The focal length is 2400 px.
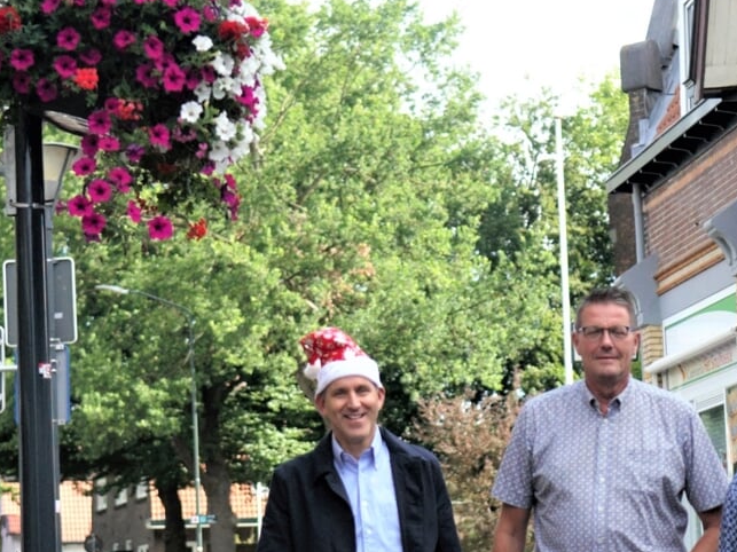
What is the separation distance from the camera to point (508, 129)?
7491 cm

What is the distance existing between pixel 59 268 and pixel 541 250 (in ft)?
168

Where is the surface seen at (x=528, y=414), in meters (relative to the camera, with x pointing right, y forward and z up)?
(0.52, 7.70, -0.44)

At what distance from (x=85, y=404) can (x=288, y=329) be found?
4.88 meters

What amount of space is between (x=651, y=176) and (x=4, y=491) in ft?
143

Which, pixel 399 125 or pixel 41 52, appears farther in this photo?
pixel 399 125

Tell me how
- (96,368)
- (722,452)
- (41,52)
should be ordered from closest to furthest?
(41,52)
(722,452)
(96,368)

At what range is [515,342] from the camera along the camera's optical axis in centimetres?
5860

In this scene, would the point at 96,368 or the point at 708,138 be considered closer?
the point at 708,138

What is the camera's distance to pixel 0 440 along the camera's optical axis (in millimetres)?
56586

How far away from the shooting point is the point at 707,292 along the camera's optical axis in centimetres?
2569

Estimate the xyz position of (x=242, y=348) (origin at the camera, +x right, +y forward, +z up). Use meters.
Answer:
(-2.77, 52.99, -1.60)

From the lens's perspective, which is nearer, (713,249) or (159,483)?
(713,249)

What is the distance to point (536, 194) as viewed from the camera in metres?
74.7

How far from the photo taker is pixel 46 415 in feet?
27.4

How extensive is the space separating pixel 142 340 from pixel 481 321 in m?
8.00

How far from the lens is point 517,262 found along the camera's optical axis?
65673 millimetres

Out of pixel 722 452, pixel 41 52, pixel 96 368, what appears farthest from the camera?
pixel 96 368

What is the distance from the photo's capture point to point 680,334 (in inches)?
1069

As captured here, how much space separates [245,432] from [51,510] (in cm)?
4818

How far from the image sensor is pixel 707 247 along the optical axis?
25.7m

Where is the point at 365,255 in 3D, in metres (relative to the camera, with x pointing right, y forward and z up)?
(-0.07, 54.19, 0.45)

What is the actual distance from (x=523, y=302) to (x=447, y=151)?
4.22 m
